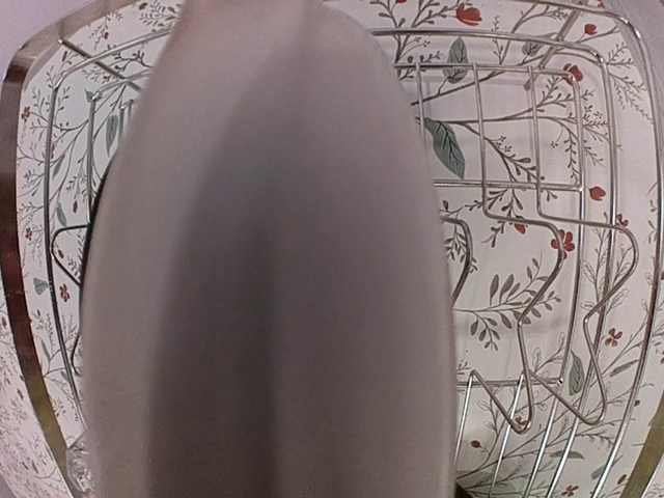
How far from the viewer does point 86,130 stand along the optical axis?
23.4 cm

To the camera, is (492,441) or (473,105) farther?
(492,441)

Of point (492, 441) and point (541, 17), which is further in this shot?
point (492, 441)

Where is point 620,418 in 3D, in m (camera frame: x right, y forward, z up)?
(0.215, 0.182, -0.128)

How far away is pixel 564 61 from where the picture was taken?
0.165m

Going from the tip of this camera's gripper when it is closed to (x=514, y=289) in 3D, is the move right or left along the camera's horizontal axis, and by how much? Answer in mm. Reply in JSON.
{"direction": "right", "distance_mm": 105}

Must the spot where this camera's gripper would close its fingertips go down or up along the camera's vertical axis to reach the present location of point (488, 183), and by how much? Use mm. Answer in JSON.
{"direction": "up", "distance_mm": 89}

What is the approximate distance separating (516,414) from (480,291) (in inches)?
3.71

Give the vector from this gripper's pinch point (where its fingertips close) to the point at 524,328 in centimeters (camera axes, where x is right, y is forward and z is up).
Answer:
(11.5, 9.7, 0.3)

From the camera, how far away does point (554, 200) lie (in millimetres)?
178

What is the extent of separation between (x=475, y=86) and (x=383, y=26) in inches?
2.61

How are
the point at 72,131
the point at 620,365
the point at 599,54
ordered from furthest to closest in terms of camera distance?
1. the point at 72,131
2. the point at 620,365
3. the point at 599,54

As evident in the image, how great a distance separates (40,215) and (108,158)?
0.114 m

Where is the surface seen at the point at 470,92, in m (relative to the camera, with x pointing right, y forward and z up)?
(0.079, 0.180, 0.089)

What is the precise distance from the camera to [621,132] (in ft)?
0.533

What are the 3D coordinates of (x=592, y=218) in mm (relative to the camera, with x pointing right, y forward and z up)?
(157, 174, 18)

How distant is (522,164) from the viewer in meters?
0.180

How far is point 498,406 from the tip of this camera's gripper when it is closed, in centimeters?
16.0

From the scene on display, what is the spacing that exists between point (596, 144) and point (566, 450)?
216mm

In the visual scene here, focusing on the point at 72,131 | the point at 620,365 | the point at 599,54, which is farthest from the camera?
the point at 72,131

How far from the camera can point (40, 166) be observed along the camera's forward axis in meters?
0.251

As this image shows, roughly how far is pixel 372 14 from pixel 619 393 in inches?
12.10

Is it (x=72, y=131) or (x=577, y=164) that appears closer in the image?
(x=577, y=164)

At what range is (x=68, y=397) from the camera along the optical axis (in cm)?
28.3

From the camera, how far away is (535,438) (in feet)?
0.646

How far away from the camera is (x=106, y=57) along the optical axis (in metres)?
0.223

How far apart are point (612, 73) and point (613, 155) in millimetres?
55
